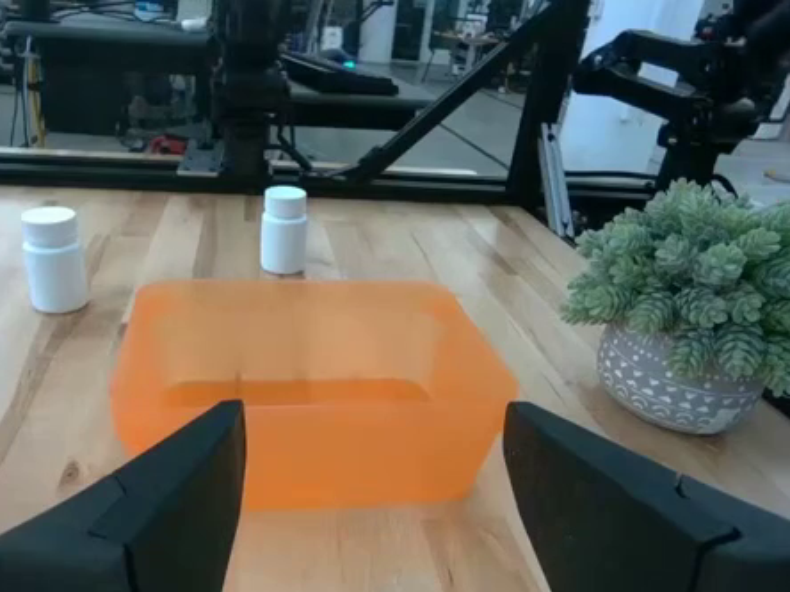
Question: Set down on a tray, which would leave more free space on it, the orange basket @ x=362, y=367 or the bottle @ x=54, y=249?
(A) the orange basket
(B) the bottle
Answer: B

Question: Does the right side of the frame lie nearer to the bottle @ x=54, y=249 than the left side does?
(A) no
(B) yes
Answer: A

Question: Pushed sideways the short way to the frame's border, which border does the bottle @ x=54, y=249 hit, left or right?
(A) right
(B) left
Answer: B

